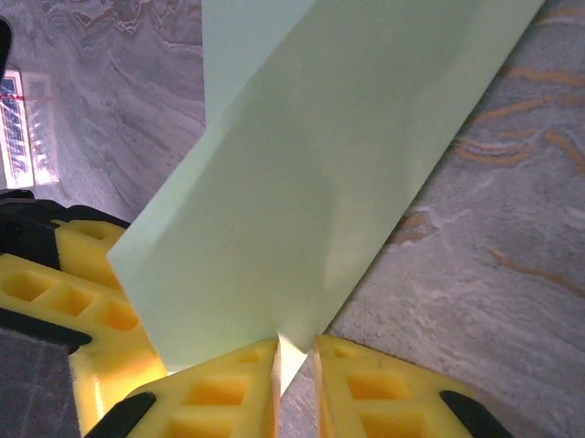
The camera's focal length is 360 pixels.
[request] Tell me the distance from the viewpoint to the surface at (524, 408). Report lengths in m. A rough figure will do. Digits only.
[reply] 0.06
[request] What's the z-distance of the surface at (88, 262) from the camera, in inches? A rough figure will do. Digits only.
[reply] 5
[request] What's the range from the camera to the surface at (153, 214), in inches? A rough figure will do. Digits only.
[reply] 3
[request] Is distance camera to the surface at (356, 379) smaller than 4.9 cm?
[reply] Nope
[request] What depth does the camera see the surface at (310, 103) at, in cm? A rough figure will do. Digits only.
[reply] 6
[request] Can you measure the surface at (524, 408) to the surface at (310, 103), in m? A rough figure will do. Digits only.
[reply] 0.07
